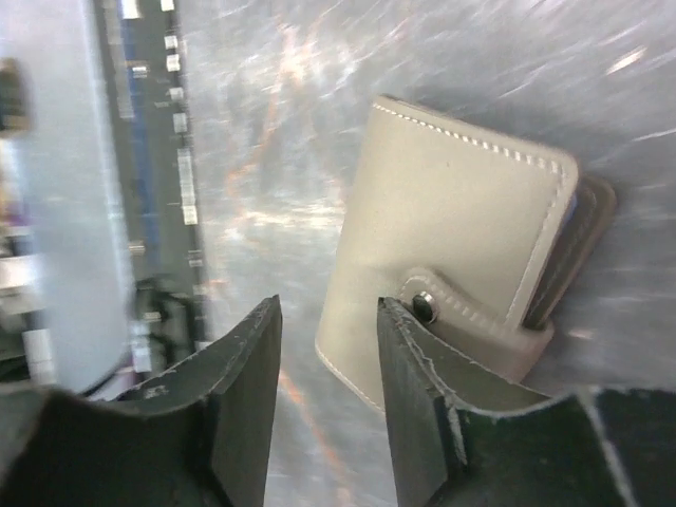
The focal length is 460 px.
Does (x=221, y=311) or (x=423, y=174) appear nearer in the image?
(x=423, y=174)

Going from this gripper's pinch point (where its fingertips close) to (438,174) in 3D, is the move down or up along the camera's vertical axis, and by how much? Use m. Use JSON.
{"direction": "up", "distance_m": 0.039}

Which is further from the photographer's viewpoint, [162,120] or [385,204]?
[162,120]

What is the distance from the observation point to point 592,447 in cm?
3.2

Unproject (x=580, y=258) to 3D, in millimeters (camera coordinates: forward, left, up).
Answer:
(121, -64, -1)

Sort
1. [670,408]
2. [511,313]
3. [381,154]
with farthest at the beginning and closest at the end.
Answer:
[381,154] > [511,313] > [670,408]

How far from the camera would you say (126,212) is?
0.350 meters

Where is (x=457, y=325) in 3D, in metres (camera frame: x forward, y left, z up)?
(0.126, -0.033, -0.020)

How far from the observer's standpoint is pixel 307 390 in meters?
0.230

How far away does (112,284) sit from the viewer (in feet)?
1.330

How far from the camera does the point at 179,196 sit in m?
0.290

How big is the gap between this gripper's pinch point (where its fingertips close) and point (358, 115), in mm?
76

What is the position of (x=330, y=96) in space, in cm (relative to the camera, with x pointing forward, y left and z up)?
(18.5, 0.3, 6.3)

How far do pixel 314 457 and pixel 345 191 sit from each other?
14.1 cm

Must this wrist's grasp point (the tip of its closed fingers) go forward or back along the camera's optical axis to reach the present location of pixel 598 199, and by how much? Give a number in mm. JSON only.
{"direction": "back", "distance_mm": 32}

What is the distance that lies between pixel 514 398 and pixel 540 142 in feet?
0.282

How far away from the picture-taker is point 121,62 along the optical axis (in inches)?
12.29

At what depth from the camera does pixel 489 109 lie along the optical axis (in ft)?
0.457

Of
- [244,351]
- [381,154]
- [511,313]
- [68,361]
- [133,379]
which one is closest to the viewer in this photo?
[244,351]

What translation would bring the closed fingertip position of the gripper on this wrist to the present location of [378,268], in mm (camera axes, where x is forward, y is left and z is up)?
(2, -16, 12)

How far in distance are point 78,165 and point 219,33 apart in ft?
0.840

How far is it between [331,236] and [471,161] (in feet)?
0.292

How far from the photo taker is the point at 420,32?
5.93 inches

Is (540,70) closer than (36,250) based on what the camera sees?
Yes

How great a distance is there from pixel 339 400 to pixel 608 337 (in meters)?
0.124

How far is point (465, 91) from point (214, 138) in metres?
0.152

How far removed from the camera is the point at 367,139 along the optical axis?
0.492ft
